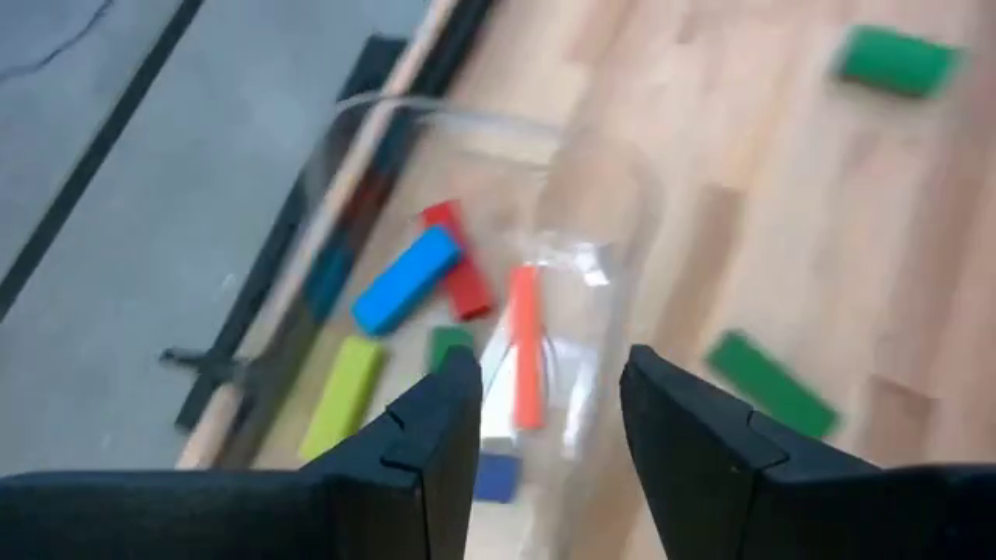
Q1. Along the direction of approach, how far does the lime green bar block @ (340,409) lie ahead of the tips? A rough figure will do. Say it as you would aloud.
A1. sixteen centimetres

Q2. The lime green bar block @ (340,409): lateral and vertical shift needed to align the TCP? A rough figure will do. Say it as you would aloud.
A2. left eleven centimetres; down twelve centimetres

